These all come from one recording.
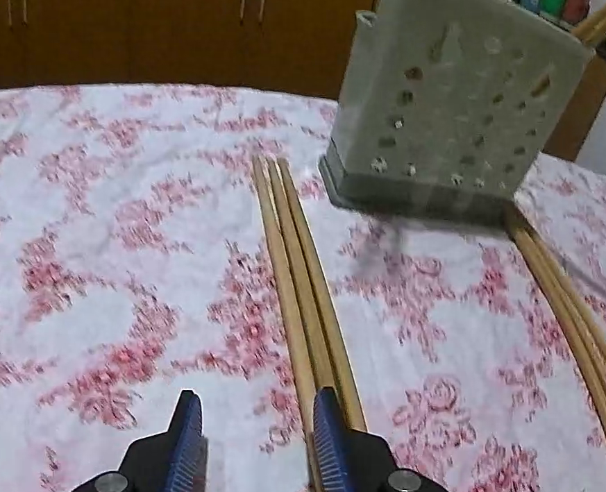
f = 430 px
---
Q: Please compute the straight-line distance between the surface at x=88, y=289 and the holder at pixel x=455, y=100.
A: 8 inches.
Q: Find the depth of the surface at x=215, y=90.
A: 14 inches.
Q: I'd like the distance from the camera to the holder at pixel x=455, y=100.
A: 8 inches.
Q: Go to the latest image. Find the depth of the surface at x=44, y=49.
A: 44 inches.
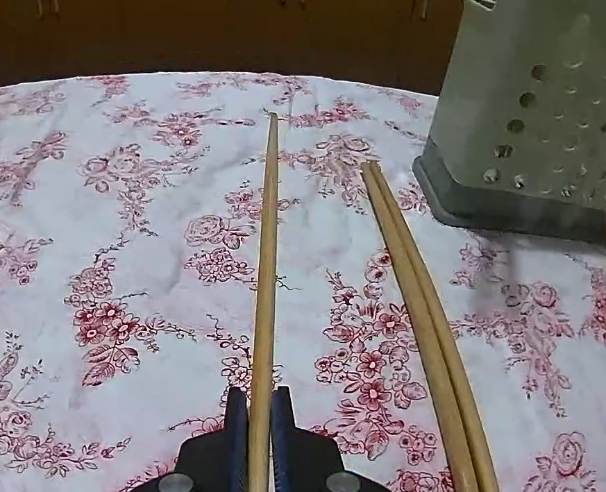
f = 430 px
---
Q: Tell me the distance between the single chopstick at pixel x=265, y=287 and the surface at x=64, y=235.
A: 4 inches.
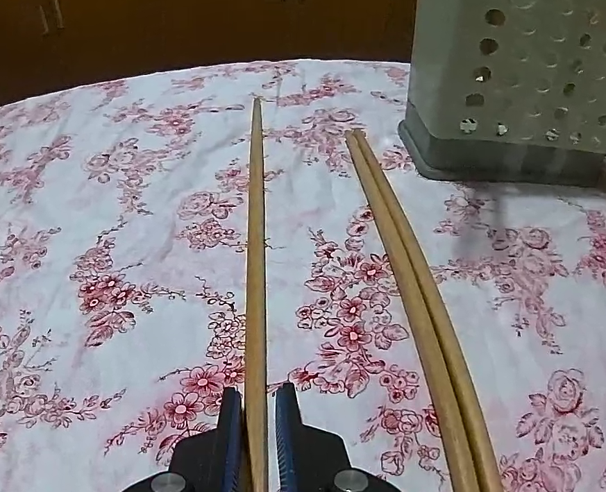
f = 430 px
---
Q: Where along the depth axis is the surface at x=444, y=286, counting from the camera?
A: 6 inches.
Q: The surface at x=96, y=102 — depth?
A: 11 inches.
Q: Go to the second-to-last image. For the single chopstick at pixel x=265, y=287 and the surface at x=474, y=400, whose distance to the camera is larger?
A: The single chopstick at pixel x=265, y=287.
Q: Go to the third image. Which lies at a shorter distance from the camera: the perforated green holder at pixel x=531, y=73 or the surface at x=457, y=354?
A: The surface at x=457, y=354.
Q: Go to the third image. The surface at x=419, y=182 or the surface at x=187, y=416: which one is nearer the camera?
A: The surface at x=187, y=416.
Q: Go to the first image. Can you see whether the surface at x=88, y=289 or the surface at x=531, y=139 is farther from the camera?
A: The surface at x=531, y=139.
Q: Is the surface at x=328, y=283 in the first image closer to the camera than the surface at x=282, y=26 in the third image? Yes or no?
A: Yes.
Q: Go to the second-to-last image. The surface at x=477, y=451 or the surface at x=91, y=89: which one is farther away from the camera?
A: The surface at x=91, y=89.
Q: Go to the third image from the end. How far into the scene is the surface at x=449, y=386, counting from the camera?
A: 7 inches.
